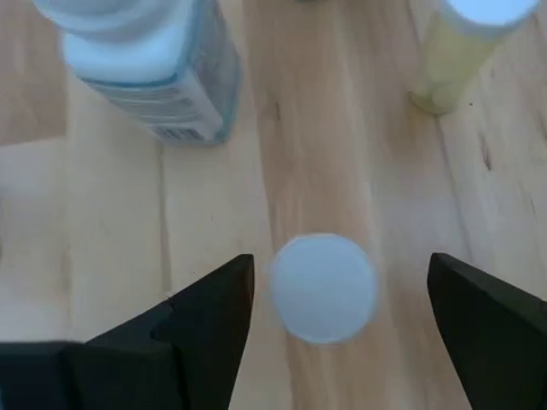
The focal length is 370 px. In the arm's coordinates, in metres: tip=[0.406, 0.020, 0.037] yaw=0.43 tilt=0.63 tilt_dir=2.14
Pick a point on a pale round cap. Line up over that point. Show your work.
Pale round cap: at (323, 271)
Spot straight below the gripper: (343, 271)
Error right in the image ≈ -0.005 m
Error up in the image ≈ -0.002 m
Image right, in the arm's axes = (cos(yaw), sin(yaw)) = (cos(0.43), sin(0.43)) = (0.909, 0.417)
Image up, in the arm's axes = (-sin(yaw), cos(yaw)) = (-0.417, 0.909)
Move = error right × image right + error up × image up = -0.005 × (0.909, 0.417) + (-0.002) × (-0.417, 0.909) = (-0.004, -0.004) m
Goal = tip + move = (0.406, 0.020) + (-0.004, -0.004) = (0.402, 0.016) m
Distance to move = √((-0.004)² + (-0.004)²) = 0.006 m
Lined up already (within 0.02 m)? 0.006 < 0.02, so yes
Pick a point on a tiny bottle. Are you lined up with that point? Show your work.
Tiny bottle: at (472, 23)
Spot straight below the gripper: (343, 271)
Error right in the image ≈ 0.039 m
Error up in the image ≈ 0.068 m
Image right, in the arm's axes = (cos(yaw), sin(yaw)) = (cos(0.43), sin(0.43)) = (0.909, 0.417)
Image up, in the arm's axes = (-sin(yaw), cos(yaw)) = (-0.417, 0.909)
Move = error right × image right + error up × image up = 0.039 × (0.909, 0.417) + 0.068 × (-0.417, 0.909) = (0.007, 0.078) m
Goal = tip + move = (0.406, 0.020) + (0.007, 0.078) = (0.413, 0.098) m
Distance to move = √(0.007² + 0.078²) = 0.078 m
Lined up (within 0.02 m)? 0.078 ≥ 0.02, so no
